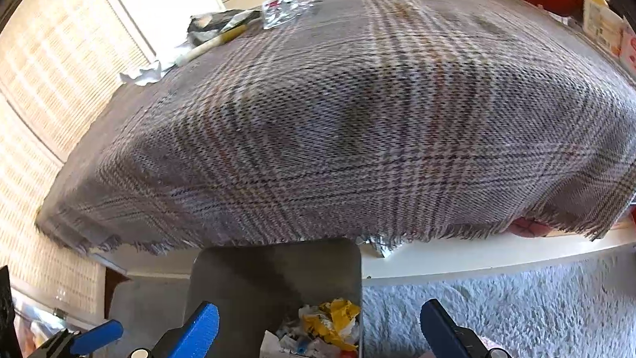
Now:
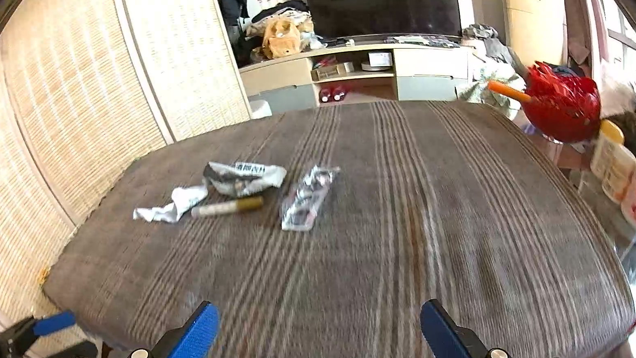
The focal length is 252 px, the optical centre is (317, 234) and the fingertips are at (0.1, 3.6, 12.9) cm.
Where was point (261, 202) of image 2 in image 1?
[244, 28]
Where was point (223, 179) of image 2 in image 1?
[207, 28]
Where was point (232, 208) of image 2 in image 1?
[216, 41]
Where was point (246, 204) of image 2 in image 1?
[229, 34]
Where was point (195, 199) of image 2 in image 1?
[180, 55]
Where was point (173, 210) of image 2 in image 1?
[158, 67]
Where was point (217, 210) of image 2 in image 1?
[201, 48]
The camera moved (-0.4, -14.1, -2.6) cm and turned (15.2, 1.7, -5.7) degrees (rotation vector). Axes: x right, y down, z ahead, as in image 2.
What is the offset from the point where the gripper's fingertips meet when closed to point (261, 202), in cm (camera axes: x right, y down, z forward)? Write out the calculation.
Match in image 1: (244, 28)
Lens distortion: too large to triangulate
Depth by eye ≈ 28.0 cm
Right of the camera = (x − centre x) × depth / focal length = (261 − 317) × 28.0 / 252 = -6.2 cm
Down from the camera = (y − centre y) × depth / focal length = (202 − 234) × 28.0 / 252 = -3.6 cm
Offset = (right, down, depth) − fingertips = (-6.2, -3.6, 28.0) − (0.1, 3.6, 12.9) = (-6.3, -7.2, 15.1) cm
Between the fingers? no
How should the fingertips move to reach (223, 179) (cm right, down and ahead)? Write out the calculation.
Match in image 1: (207, 28)
Lens distortion: too large to triangulate
Depth by eye ≈ 28.7 cm
Right of the camera ≈ -11.4 cm
Down from the camera ≈ -6.7 cm
Offset = (right, down, depth) − fingertips = (-11.4, -6.7, 28.7) − (0.1, 3.6, 12.9) = (-11.5, -10.3, 15.8) cm
Between the fingers? no
